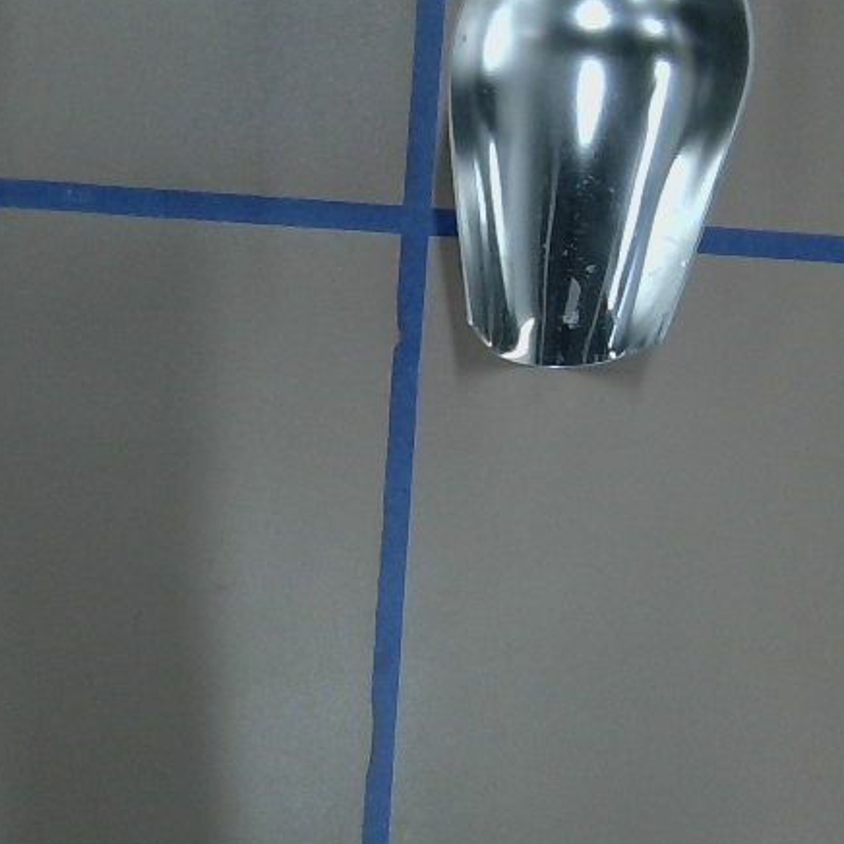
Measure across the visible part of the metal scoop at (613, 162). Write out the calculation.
Real span ≈ 9.0 cm
Edge pixels: (452, 162), (723, 162)
Span in the image = 723 − 452 = 271 px
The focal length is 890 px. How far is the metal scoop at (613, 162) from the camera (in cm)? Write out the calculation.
Depth = focal length × real span / span in the image = 890 × 9.0 / 271 = 29.6 cm
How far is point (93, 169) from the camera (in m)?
0.32
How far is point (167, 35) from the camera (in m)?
0.31
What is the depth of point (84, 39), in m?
0.31
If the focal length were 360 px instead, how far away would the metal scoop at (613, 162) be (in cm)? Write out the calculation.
Depth = focal length × real span / span in the image = 360 × 9.0 / 271 = 12.0 cm
